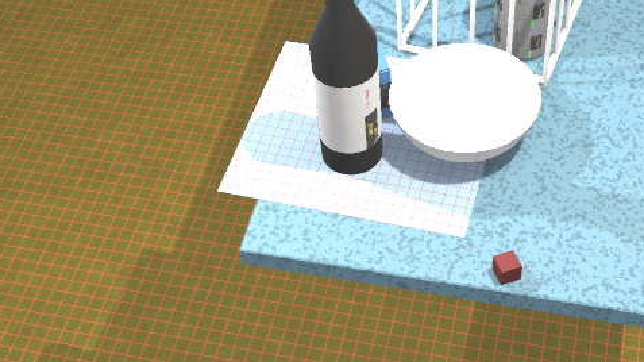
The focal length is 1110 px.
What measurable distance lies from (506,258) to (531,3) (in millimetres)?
343

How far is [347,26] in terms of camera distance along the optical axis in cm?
118.3

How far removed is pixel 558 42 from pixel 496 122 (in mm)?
143

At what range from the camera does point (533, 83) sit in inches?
52.59

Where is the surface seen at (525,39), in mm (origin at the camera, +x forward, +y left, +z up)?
(1413, -261, 180)

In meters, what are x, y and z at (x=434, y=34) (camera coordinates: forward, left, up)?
(1.426, -0.145, 0.189)

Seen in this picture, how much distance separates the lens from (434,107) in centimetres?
139.6

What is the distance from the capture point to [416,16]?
59.06 inches

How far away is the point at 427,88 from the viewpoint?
54.94 inches

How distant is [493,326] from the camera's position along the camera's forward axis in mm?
2112

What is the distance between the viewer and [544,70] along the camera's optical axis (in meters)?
1.394

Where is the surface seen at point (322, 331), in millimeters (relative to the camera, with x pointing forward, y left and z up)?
(2135, 0, -291)

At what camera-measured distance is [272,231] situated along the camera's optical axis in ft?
4.261

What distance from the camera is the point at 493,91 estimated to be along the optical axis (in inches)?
54.75
